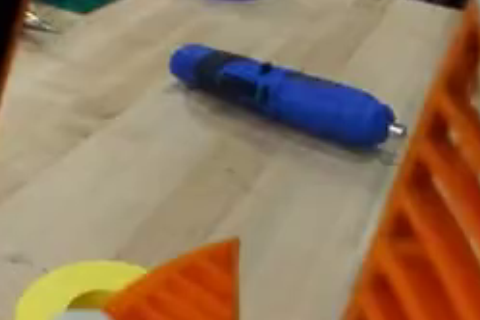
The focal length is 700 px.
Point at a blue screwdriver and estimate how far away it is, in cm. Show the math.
Pixel: (322, 106)
Endpoints: (279, 122), (296, 71)
Size in the image = √((296 − 279)² + (122 − 71)²) = 54 px
Physical size ≈ 4.5 cm
Depth = focal length × physical size / size in the image = 700 × 4.5 / 54 = 58.3 cm
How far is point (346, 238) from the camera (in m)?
0.483
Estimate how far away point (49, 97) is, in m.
0.604
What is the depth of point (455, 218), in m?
0.128
